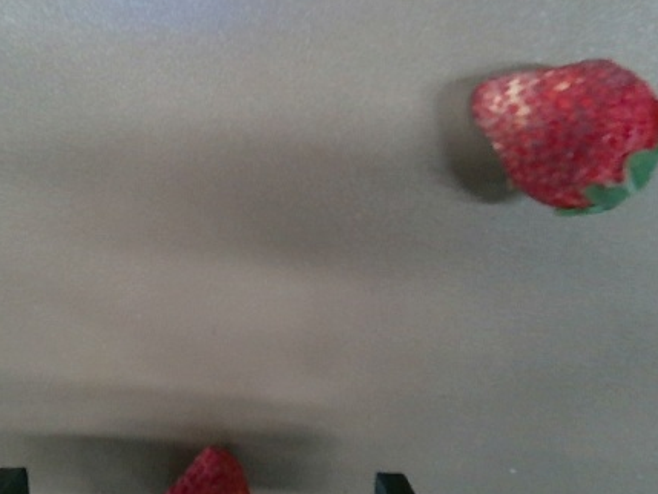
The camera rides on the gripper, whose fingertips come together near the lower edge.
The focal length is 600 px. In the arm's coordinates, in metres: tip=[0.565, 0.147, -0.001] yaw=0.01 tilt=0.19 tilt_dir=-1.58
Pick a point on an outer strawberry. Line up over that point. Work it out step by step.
Outer strawberry: at (572, 131)
Going straight down, the gripper lands at: (207, 483)
Error right in the picture ~ 0.076 m
Error up in the picture ~ 0.096 m
Picture right, in the arm's axes = (cos(yaw), sin(yaw)) = (cos(0.01), sin(0.01)) = (1.000, 0.010)
Picture up, in the arm's axes = (-sin(yaw), cos(yaw)) = (-0.010, 1.000)
Move = error right * picture right + error up * picture up = 0.076 * (1.000, 0.010) + 0.096 * (-0.010, 1.000) = (0.075, 0.097) m
Goal = tip + move = (0.565, 0.147) + (0.075, 0.097) = (0.640, 0.244) m
Distance to move = sqrt(0.075**2 + 0.097**2) = 0.123 m
Lined up before the move (within 0.02 m)? 0.123 >= 0.02, so no
